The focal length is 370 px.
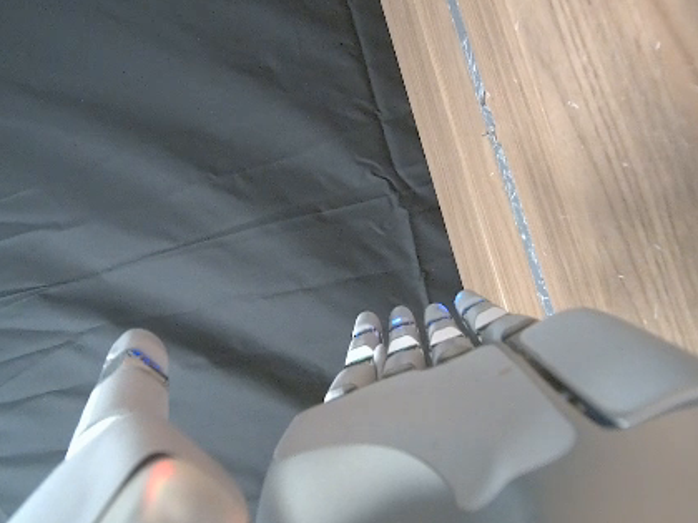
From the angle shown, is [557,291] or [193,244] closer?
[557,291]

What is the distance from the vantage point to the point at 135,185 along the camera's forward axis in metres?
0.620

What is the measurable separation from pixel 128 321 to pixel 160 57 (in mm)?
412

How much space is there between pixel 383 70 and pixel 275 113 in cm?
18.2

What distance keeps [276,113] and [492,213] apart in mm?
405

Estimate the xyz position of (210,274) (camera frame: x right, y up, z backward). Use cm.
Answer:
(-22.1, -2.1, -58.9)

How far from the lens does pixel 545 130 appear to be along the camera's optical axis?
220 mm

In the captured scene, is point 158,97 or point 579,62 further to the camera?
point 158,97

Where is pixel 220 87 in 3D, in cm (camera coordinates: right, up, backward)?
(-21.3, 26.4, -62.3)

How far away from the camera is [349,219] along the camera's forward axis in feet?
1.885

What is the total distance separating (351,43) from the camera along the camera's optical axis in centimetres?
60.5

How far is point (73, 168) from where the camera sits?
63.6cm

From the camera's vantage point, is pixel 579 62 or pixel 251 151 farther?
pixel 251 151

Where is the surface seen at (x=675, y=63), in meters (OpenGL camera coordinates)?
(0.111, 0.061, -0.129)

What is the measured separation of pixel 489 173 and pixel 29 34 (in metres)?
0.836

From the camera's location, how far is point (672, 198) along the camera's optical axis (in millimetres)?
142

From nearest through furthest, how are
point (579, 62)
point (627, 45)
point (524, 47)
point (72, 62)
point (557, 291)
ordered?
1. point (627, 45)
2. point (579, 62)
3. point (524, 47)
4. point (557, 291)
5. point (72, 62)

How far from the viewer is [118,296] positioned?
0.601 metres

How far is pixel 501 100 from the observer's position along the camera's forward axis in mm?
267

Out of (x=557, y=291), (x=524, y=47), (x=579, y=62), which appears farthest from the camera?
(x=557, y=291)

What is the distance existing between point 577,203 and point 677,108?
78mm

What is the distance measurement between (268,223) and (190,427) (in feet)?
1.037

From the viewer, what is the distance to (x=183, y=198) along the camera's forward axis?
1.994 feet
